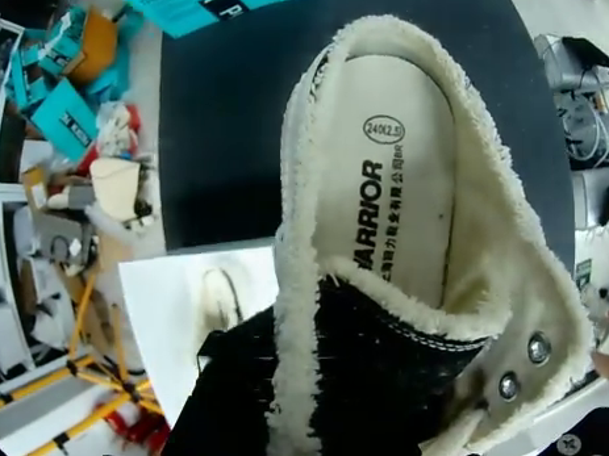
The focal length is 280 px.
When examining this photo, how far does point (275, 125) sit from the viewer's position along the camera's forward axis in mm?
376

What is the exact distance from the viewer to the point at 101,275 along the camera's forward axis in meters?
1.44

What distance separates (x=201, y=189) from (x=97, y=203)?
1.16m

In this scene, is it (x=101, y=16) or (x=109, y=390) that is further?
(x=109, y=390)

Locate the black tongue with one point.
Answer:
(351, 393)

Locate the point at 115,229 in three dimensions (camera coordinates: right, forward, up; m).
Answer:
(-0.986, 1.211, -0.021)

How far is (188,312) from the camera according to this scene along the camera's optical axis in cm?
40.1

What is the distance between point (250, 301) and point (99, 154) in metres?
1.39

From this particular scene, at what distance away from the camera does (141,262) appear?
28.0cm

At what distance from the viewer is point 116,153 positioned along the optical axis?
1.19 meters

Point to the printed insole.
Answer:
(386, 188)

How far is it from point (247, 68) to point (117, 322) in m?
1.74

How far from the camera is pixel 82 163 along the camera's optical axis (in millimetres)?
1182

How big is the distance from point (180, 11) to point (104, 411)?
55.19 inches

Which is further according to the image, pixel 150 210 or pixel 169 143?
pixel 150 210

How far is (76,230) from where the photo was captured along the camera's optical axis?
1081 millimetres

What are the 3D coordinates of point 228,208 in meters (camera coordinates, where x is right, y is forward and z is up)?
(-0.113, 0.400, 0.029)

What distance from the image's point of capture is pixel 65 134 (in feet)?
3.18

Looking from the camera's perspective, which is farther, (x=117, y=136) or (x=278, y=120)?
(x=117, y=136)
